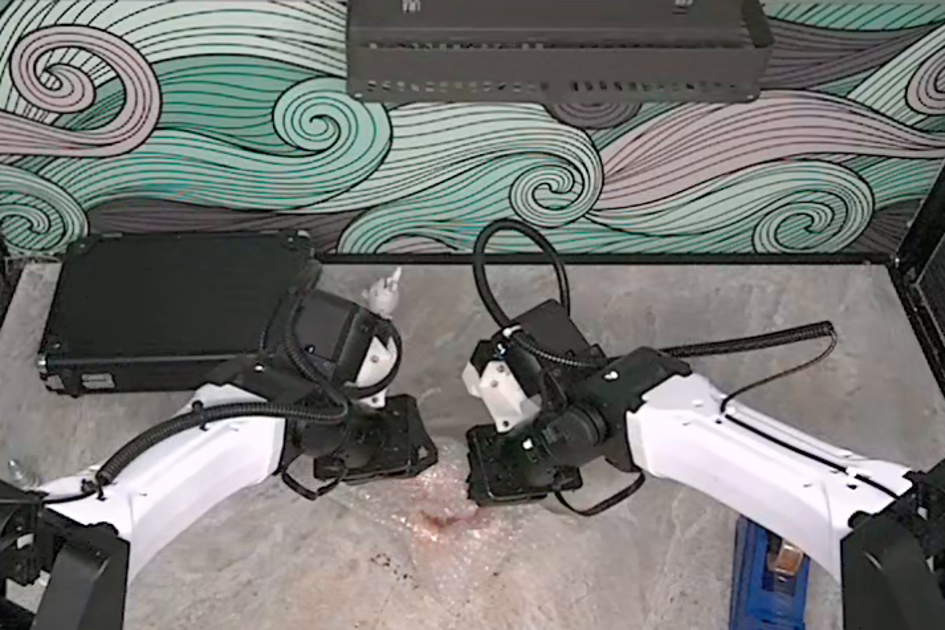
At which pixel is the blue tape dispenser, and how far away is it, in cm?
(766, 621), 85.8 cm
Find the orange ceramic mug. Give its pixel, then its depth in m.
(435, 519), 0.882 m
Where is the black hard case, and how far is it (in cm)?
(141, 295), 113.4 cm
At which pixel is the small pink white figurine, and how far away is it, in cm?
(382, 296), 109.8 cm
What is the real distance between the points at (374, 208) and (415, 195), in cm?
5.5
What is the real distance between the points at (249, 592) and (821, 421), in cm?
65.4
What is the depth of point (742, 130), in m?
1.136
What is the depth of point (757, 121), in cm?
112.5
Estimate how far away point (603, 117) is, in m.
1.128
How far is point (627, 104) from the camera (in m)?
1.118
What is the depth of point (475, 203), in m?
1.213
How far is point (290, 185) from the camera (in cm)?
117.6
